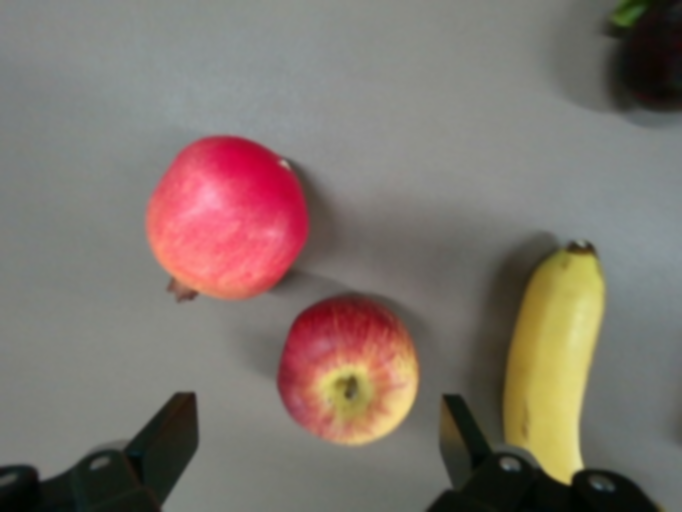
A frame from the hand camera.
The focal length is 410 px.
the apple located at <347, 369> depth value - 195mm.
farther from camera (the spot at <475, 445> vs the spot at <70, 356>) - The spot at <70, 356>.
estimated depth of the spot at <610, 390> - 254mm.
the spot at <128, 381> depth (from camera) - 270mm.
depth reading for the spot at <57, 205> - 251mm.
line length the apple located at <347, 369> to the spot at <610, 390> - 176mm.
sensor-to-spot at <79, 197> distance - 249mm.
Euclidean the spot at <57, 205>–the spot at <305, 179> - 154mm.
